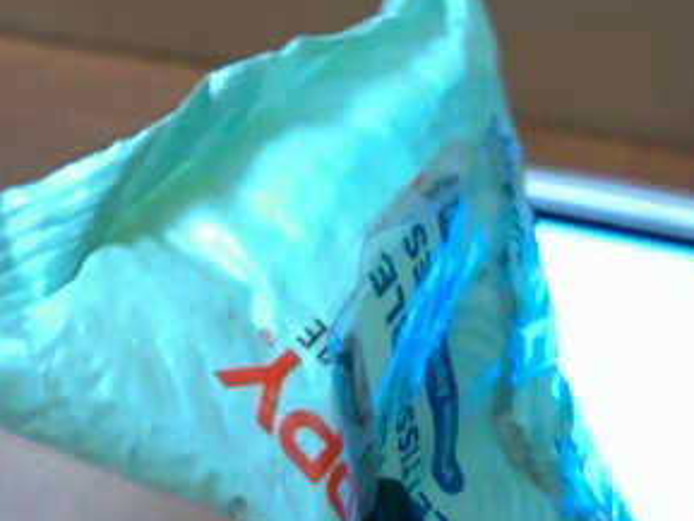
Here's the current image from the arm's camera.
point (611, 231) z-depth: 7.0 in
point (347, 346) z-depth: 2.9 in
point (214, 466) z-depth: 2.7 in
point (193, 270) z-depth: 2.8 in
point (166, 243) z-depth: 2.9 in
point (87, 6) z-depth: 12.7 in
